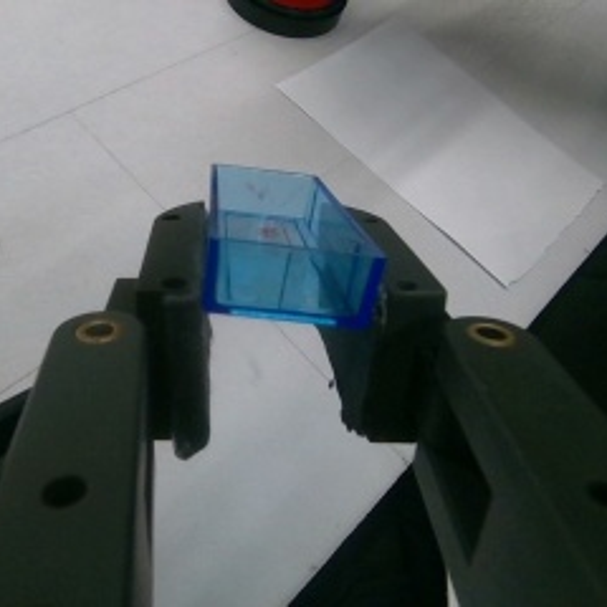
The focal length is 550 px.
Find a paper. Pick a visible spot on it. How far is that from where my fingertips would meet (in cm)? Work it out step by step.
Where the fingertips would meet: pixel (252, 279), depth ≈ 10.8 cm
Paper: pixel (486, 178), depth ≈ 27.1 cm
Forward = object depth - fingertip depth = 27.1 - 10.8 = 16.3 cm
Right of the fingertips ≈ 12.3 cm
Down from the fingertips ≈ -5.8 cm
Distance = sqrt(forward^2 + right^2 + down^2) = sqrt(16.3^2 + 12.3^2 + (-5.8)^2) = 21.2 cm
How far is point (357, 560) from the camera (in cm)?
17.4
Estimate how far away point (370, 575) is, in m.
0.172
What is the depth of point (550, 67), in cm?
32.9
